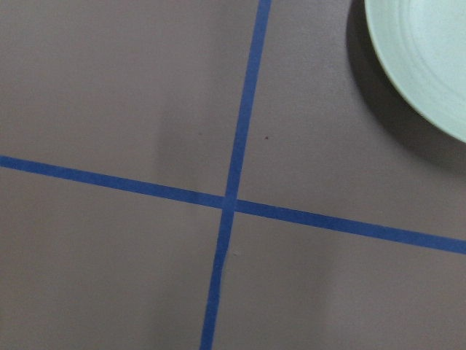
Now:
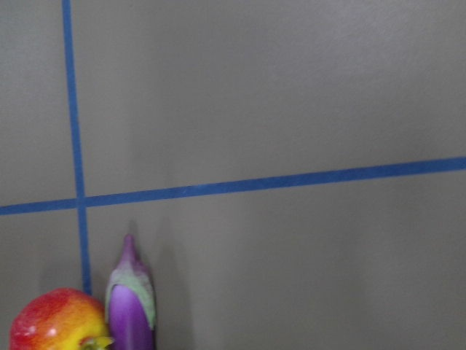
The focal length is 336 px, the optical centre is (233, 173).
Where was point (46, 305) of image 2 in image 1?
out of view
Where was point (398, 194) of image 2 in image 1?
[102, 201]
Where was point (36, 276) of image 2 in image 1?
out of view
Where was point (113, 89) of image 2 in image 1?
out of view
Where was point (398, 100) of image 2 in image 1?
[126, 118]
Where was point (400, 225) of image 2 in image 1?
[95, 228]
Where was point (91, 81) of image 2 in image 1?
out of view
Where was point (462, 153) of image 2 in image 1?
[160, 180]
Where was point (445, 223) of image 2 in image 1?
[129, 236]
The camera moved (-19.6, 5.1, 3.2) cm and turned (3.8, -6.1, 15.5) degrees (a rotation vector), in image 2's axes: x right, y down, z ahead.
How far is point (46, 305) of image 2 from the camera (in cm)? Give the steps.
Same point in image 1: out of view, so can't triangulate
Depth ≈ 27.3 cm
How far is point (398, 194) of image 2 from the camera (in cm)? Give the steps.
Same point in image 1: (102, 201)
Lens distortion: small
Without the rotation = (102, 201) rotated by (-3.8, 6.1, -15.5) degrees = (155, 251)
Disparity in x = 155 - 398 = -243 px
Pixels from centre = 155 - 233 = -78 px
Depth = (focal length * move right - pixels from centre * move ahead) / disparity = (336 * (-19.6) - (-78) * 3.2) / (-243) = (-6585.6 - (-249.6)) / (-243) = -6336 / (-243) = 26.1 cm
